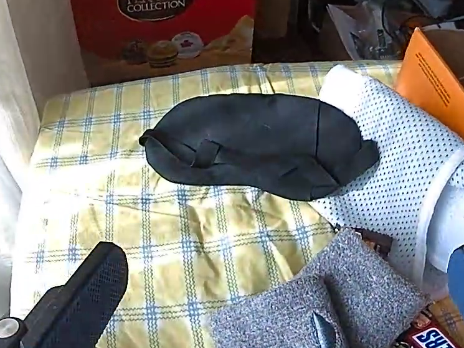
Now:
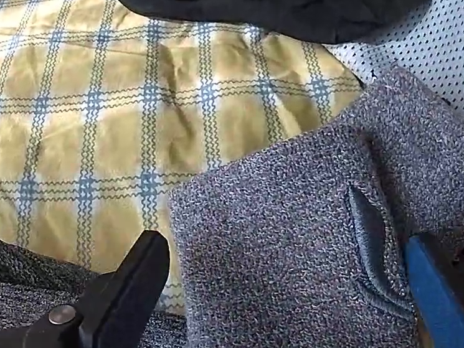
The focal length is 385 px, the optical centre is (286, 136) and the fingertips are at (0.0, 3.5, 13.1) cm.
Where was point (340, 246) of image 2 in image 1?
[310, 345]
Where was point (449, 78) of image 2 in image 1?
[393, 219]
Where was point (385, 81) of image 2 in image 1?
[339, 240]
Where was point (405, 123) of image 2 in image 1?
[350, 269]
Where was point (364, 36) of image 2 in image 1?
[331, 192]
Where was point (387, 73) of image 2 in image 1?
[345, 225]
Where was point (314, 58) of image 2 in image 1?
[298, 209]
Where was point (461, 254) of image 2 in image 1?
[397, 340]
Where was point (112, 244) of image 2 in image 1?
[174, 347]
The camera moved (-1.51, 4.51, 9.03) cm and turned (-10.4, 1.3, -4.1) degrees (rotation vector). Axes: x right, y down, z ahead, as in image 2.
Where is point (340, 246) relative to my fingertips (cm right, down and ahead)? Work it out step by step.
Same point in image 1: (310, 345)
Lens distortion: significant, but it mostly cancels in the depth
With the camera's turn undone = (310, 345) rotated by (10.4, -1.3, 4.1) degrees = (288, 262)
Shift in x = 288 - 340 = -52 px
Pixels from centre = 288 - 286 = 2 px
Depth = (focal length * move right - pixels from centre * move ahead) / shift = (385 * (-1.51) - 2 * 9.03) / (-52) = (-581.35 - 18.06) / (-52) = -599.41 / (-52) = 11.5 cm
Right of the camera = (x - centre x) * depth / focal length = (340 - 286) * 11.5 / 385 = 1.6 cm
Down from the camera = (y - centre y) * depth / focal length = (246 - 136) * 11.5 / 385 = 3.3 cm
Offset = (right, down, depth) - fingertips = (1.6, 3.3, 11.5) - (0.0, 3.5, 13.1) = (1.6, -0.2, -1.6) cm
Would the fingertips close on that exact spot? yes
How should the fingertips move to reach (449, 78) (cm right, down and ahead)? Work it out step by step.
Same point in image 1: (393, 219)
Lens distortion: too large to triangulate
Depth: about 18.0 cm
Right of the camera: about 8.2 cm
Down from the camera: about -2.9 cm
Offset = (right, down, depth) - fingertips = (8.2, -2.9, 18.0) - (0.0, 3.5, 13.1) = (8.2, -6.4, 4.9) cm
Would the fingertips close on that exact spot? no
